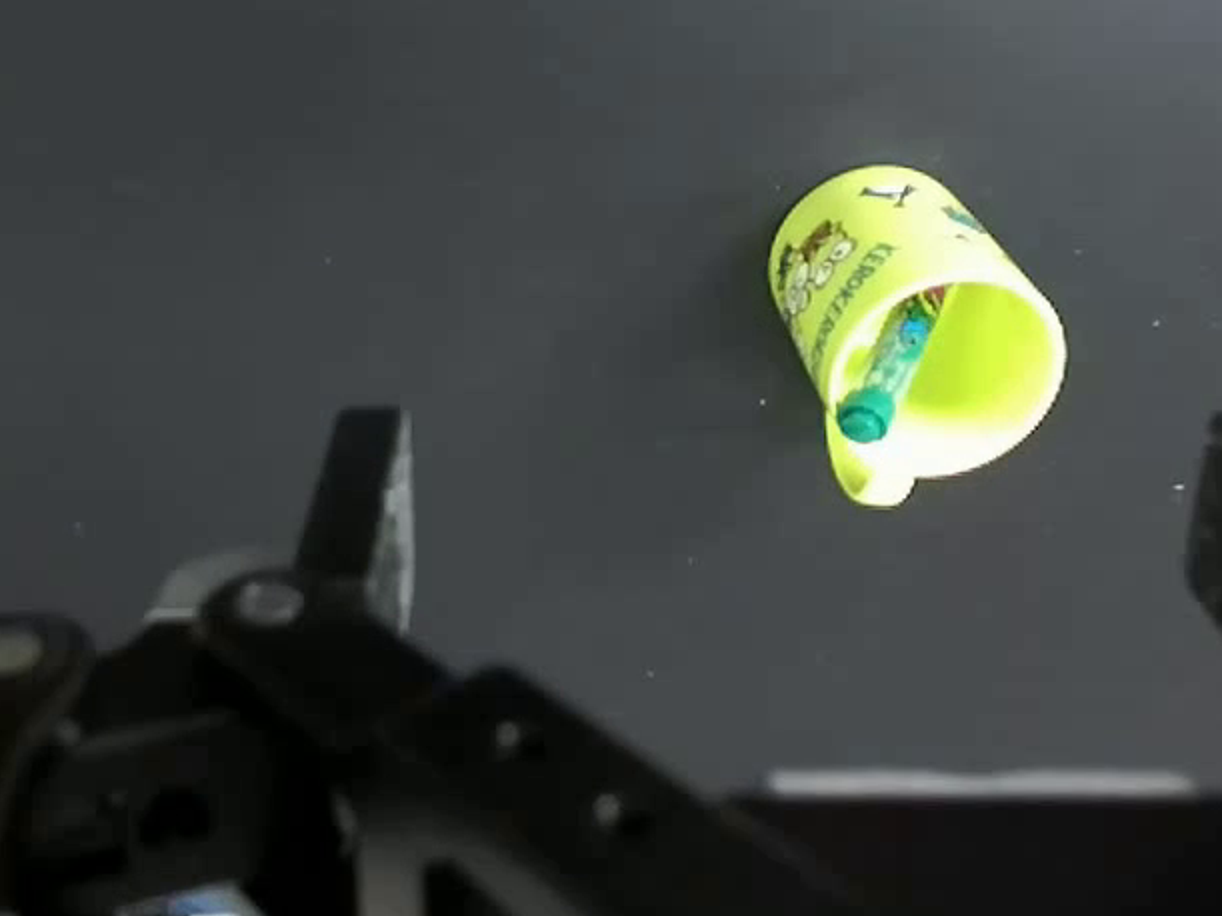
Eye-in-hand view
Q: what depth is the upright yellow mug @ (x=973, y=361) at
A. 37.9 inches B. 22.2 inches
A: B
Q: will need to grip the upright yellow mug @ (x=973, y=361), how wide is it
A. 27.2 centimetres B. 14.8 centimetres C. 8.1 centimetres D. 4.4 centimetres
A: C
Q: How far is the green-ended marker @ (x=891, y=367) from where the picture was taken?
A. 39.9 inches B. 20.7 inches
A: B
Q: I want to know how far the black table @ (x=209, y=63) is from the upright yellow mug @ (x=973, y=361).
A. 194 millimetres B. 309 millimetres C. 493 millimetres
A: B
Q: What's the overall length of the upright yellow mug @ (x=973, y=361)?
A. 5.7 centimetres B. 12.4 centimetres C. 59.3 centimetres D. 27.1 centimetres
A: B
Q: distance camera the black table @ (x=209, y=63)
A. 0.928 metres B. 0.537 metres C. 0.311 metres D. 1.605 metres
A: B
